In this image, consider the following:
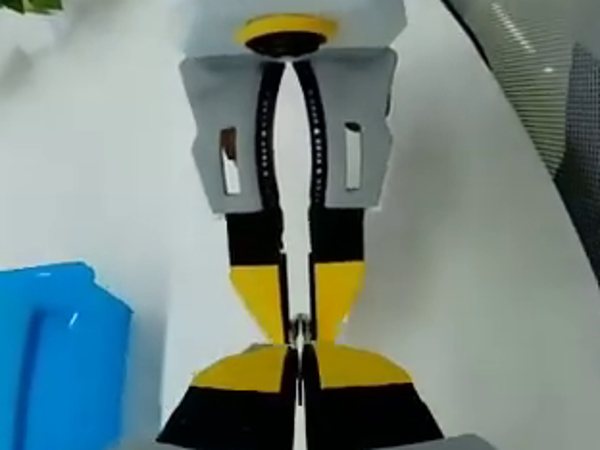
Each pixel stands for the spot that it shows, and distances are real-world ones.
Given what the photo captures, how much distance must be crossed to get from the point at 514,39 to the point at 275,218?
0.254m

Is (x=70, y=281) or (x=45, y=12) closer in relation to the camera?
(x=70, y=281)

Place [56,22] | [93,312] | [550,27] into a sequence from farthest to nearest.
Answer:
[56,22], [550,27], [93,312]

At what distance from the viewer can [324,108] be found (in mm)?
148

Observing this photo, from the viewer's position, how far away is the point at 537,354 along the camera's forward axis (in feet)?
0.549

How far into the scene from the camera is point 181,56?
39.5 centimetres

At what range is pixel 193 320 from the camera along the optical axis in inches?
9.18

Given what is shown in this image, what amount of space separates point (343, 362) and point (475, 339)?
0.113 meters

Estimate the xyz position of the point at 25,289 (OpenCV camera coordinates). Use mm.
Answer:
(-195, 54, 243)

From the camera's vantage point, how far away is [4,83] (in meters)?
0.565

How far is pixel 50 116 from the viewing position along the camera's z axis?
423 mm

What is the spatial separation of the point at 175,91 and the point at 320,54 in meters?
0.261

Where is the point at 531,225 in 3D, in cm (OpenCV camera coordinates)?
(12.8, 0.5, 20.0)

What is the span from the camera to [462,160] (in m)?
0.234

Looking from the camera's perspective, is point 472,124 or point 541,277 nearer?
point 541,277

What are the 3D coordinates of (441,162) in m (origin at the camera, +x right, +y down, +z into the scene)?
(0.088, -0.037, 0.239)

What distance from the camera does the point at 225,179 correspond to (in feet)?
0.516

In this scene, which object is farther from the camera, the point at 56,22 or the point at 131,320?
the point at 56,22

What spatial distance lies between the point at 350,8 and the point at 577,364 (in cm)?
18.8

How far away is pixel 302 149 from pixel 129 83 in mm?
246

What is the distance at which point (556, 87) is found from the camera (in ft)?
0.782

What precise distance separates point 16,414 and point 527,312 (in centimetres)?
33.4

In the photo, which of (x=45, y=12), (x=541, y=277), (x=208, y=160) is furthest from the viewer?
(x=45, y=12)
